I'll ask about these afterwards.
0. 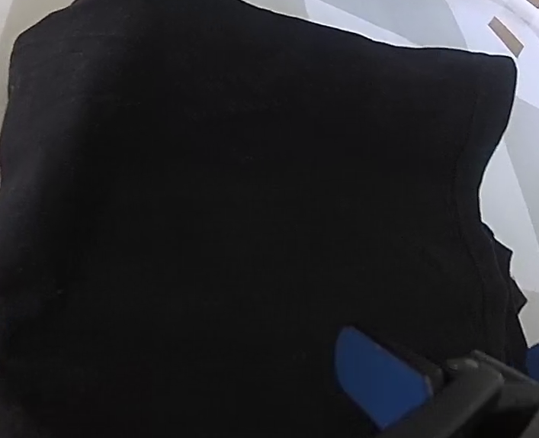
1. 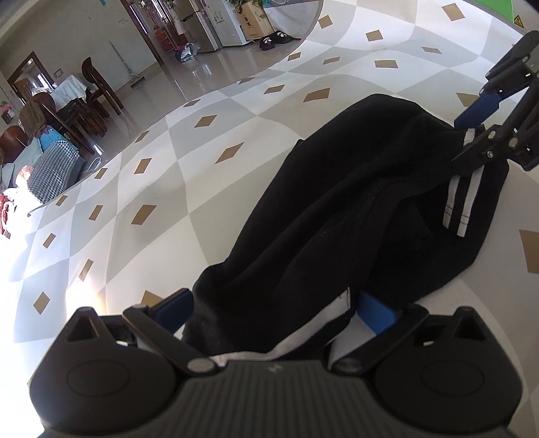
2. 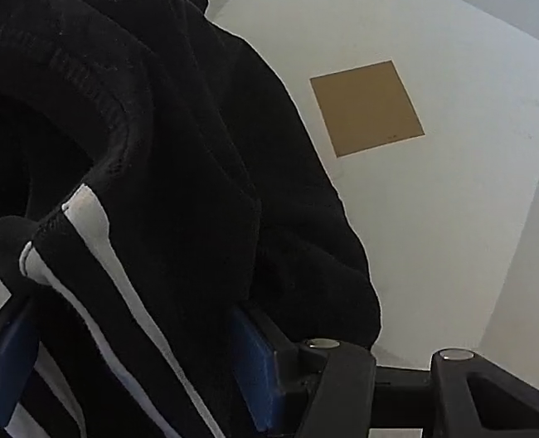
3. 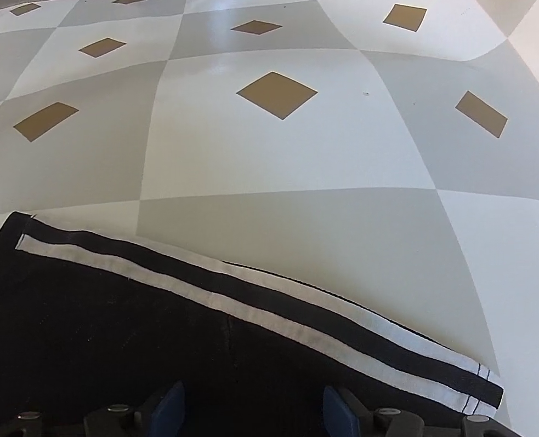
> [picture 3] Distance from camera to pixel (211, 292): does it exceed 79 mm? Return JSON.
{"result": true}
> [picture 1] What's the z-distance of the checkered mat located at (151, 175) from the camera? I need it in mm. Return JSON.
{"result_mm": 450}
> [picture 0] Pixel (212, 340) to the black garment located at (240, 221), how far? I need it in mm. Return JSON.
{"result_mm": 45}
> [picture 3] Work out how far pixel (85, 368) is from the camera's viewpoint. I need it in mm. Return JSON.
{"result_mm": 152}
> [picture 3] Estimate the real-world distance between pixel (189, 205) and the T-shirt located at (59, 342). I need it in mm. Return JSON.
{"result_mm": 98}
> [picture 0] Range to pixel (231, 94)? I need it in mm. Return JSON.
{"result_mm": 216}
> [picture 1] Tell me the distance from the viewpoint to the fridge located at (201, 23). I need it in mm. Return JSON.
{"result_mm": 1936}
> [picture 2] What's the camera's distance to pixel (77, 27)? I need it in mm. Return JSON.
{"result_mm": 158}
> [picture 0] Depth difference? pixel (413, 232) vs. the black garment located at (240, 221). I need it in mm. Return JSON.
{"result_mm": 39}
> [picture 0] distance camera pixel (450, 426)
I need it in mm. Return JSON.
{"result_mm": 80}
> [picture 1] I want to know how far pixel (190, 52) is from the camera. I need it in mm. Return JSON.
{"result_mm": 2634}
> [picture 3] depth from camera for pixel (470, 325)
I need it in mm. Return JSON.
{"result_mm": 182}
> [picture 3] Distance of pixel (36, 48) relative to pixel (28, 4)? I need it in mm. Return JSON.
{"result_mm": 207}
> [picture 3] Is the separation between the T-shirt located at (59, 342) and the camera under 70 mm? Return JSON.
{"result": false}
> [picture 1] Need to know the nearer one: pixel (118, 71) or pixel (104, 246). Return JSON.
{"result": "pixel (104, 246)"}
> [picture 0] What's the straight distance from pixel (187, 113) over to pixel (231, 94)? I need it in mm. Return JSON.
{"result_mm": 20}
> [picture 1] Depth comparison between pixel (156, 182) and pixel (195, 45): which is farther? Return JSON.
{"result": "pixel (195, 45)"}
